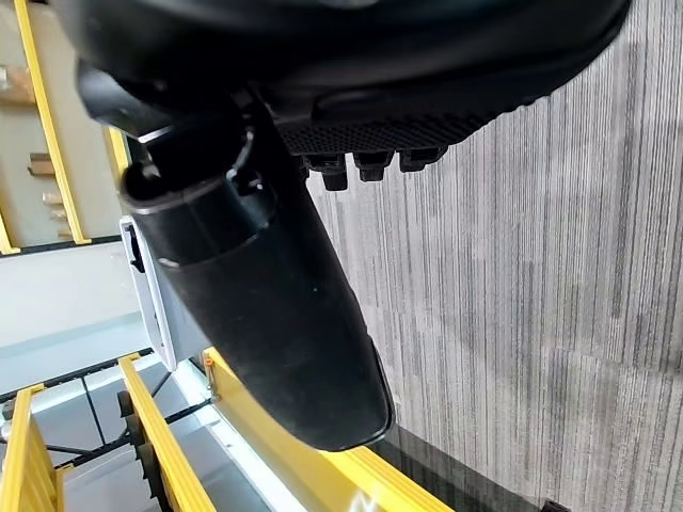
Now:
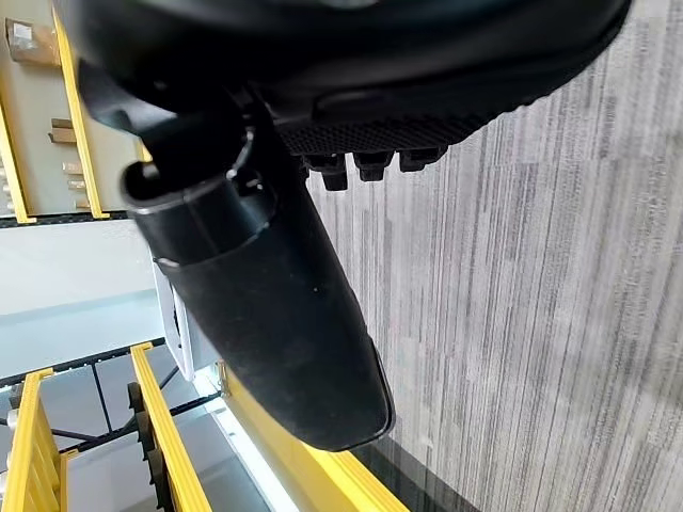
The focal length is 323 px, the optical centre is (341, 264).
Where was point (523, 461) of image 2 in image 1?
[468, 390]
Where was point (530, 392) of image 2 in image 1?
[464, 325]
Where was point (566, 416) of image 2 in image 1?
[492, 339]
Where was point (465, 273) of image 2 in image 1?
[403, 234]
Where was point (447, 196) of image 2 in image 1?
hidden
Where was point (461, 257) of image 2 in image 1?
[398, 220]
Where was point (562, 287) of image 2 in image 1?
[472, 228]
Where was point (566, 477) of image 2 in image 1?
[501, 394]
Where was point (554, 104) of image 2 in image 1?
hidden
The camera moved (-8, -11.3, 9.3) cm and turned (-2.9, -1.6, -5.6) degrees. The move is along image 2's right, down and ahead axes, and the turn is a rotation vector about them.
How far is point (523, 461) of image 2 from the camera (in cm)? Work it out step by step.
Same point in image 1: (468, 390)
Lens distortion: small
Corrected for the turn = (468, 390) rotated by (2.9, 1.6, 5.6) degrees = (464, 385)
Shift in y = 385 - 461 = -76 px
Pixels from centre = 385 - 264 = 121 px
Depth = (focal length * move down - pixels from centre * move ahead) / shift = (323 * (-11.3) - 121 * 9.3) / (-76) = (-3649.9 - 1125.3) / (-76) = -4775.2 / (-76) = 62.8 cm
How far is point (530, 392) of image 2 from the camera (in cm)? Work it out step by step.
Same point in image 1: (464, 325)
Lens distortion: small
Corrected for the turn = (464, 325) rotated by (2.9, 1.6, 5.6) degrees = (467, 321)
Shift in y = 321 - 392 = -71 px
Pixels from centre = 321 - 264 = 57 px
Depth = (focal length * move down - pixels from centre * move ahead) / shift = (323 * (-11.3) - 57 * 9.3) / (-71) = (-3649.9 - 530.1) / (-71) = -4180 / (-71) = 58.9 cm
